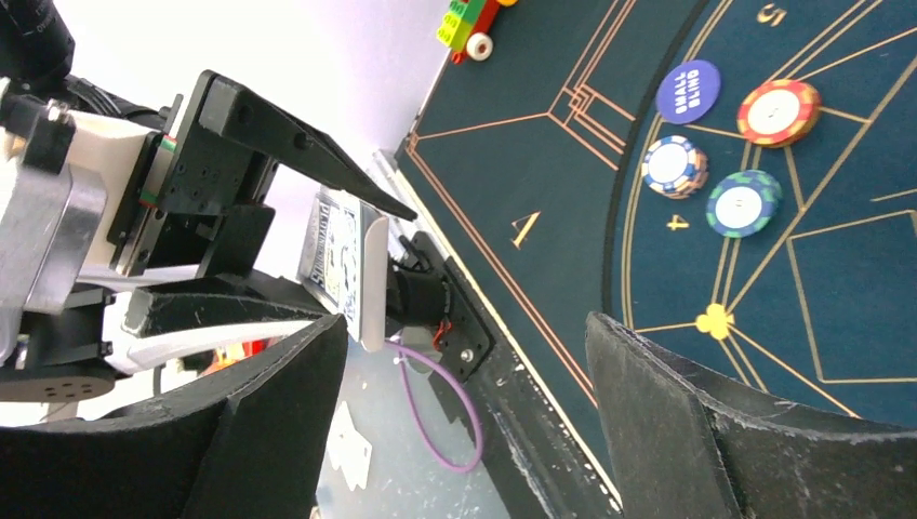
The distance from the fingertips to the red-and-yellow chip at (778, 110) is twenty-seven centimetres.
